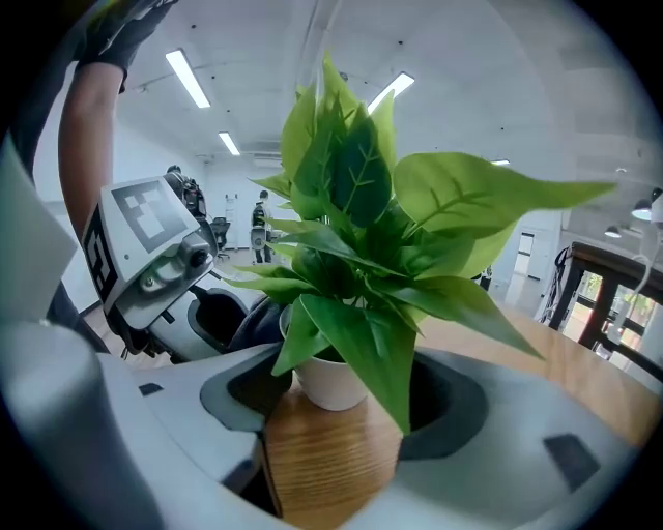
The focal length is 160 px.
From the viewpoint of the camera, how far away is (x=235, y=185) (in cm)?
420.8

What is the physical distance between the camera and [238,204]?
4.382 m

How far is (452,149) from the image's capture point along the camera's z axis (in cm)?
308.6

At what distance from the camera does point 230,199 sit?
4.275 metres

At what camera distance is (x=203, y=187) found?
3.897 meters

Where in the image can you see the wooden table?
(321, 455)
